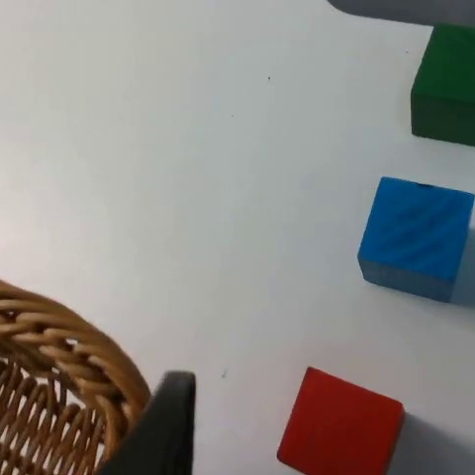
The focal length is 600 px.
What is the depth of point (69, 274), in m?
0.435
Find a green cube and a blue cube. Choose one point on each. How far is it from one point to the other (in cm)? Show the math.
Green cube: at (466, 83), depth ≈ 33.9 cm
Blue cube: at (418, 238), depth ≈ 31.2 cm
Gap across the image ≈ 9.4 cm
Depth gap = 33.9 - 31.2 = 2.7 cm
Distance = sqrt(gap across the image^2 + depth gap^2) = sqrt(9.4^2 + 2.7^2) = 9.8 cm
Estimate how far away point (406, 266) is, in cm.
30.9
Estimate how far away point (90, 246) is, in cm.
43.8
